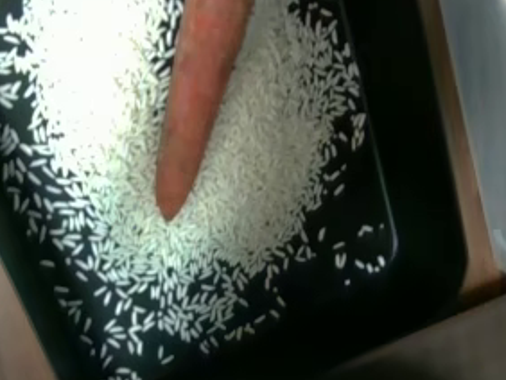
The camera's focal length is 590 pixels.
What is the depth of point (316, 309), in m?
0.294
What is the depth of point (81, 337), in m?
0.261
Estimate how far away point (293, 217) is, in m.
0.278
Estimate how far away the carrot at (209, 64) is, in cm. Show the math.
True size ≈ 2.2 cm
Endpoints: (175, 58), (230, 69)
Size in pixels = √((230 - 175)² + (69 - 58)²) = 56 px
Depth = focal length · true size / size in pixels = 590 · 2.2 / 56 = 23.2 cm
